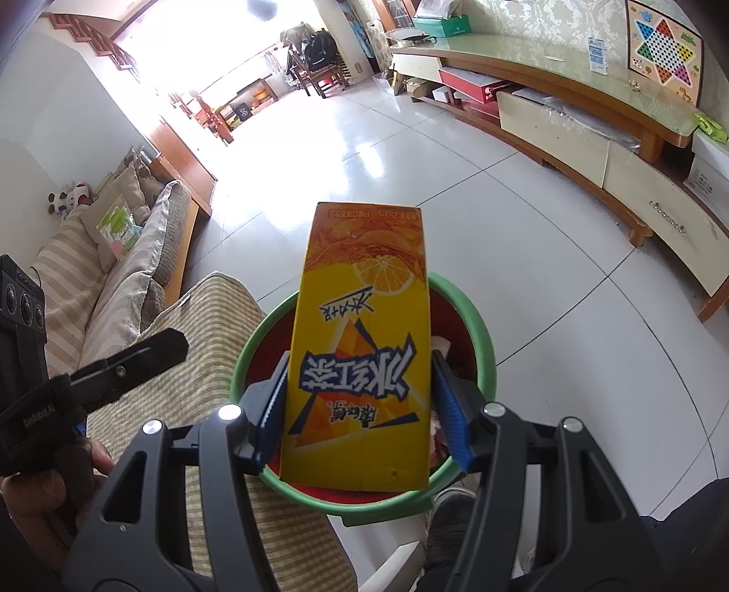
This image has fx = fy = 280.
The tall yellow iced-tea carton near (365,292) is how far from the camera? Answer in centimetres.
It's roughly 11.6 centimetres from the lens.
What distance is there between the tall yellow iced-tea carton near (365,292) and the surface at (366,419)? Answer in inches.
Straight line: 2.0 inches.
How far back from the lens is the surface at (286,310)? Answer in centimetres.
Looks like 30.5 centimetres.
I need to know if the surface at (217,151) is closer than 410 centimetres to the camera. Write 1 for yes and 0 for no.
1
